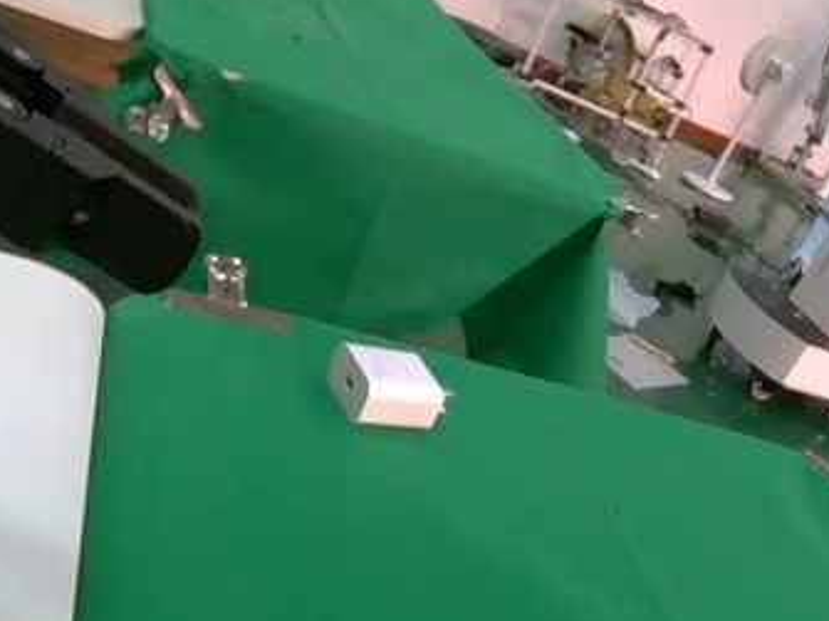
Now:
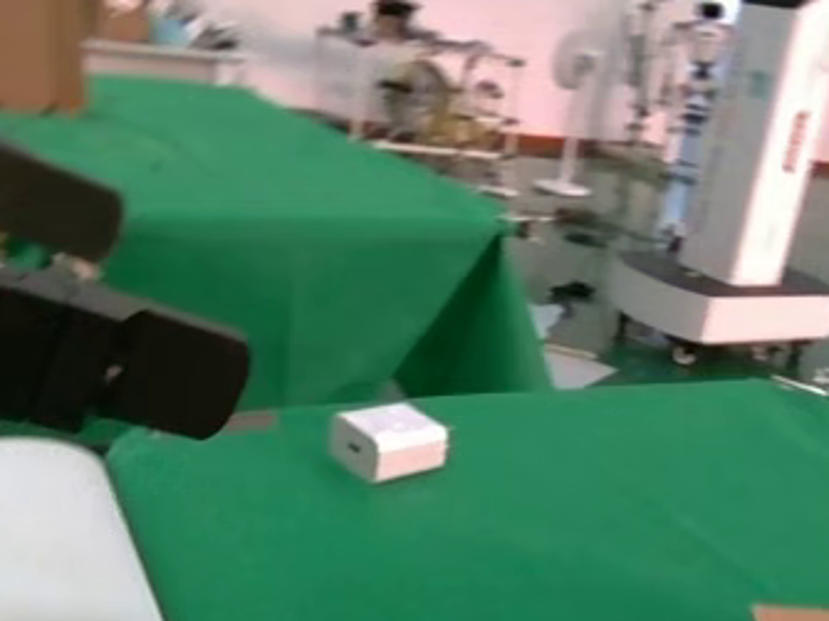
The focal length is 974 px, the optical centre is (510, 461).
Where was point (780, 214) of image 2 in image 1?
out of view
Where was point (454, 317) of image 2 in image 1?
[532, 281]
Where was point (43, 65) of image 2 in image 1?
out of view
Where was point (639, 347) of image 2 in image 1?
[721, 368]
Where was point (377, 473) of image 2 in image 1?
[360, 414]
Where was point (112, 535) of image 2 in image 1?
[79, 387]
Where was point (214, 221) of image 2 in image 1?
[327, 110]
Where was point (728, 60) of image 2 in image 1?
out of view
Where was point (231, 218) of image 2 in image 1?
[345, 113]
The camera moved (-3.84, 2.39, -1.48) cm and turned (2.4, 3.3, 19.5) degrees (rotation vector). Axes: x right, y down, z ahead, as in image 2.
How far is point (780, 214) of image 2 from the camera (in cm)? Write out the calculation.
Match in image 1: out of view, so can't triangulate
Depth ≈ 308.7 cm
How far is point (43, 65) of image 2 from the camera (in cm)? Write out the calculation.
Match in image 1: out of view, so can't triangulate
Depth ≈ 148.5 cm
